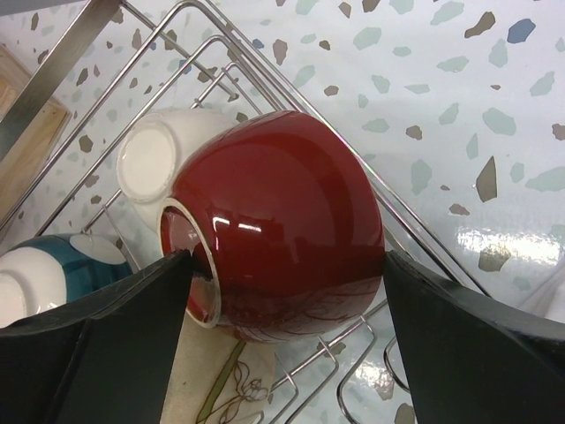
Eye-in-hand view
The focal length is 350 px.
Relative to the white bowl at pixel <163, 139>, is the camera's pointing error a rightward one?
yes
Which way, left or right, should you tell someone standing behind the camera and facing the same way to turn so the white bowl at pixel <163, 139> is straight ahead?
left
